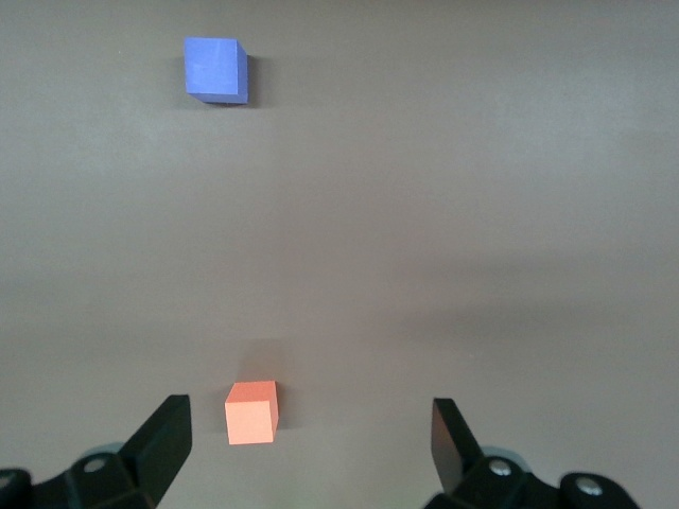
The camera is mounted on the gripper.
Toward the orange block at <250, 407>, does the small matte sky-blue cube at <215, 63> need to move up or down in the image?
down

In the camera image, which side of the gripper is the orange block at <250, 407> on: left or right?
left

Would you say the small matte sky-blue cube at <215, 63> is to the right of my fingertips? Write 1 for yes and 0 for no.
0

